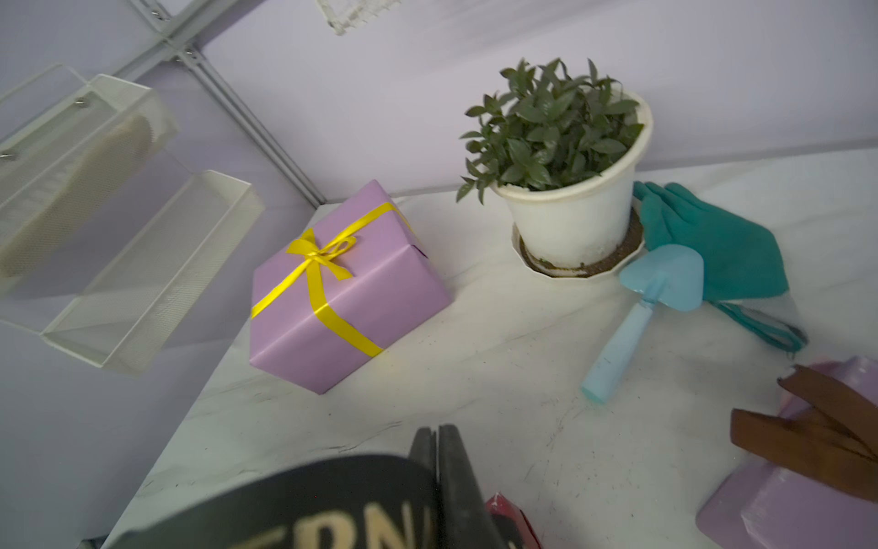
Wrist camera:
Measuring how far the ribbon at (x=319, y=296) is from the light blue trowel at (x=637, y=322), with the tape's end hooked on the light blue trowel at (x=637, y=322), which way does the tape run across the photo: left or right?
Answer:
Left.
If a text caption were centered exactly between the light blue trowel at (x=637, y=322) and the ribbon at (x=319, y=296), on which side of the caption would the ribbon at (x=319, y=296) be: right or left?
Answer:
Left.
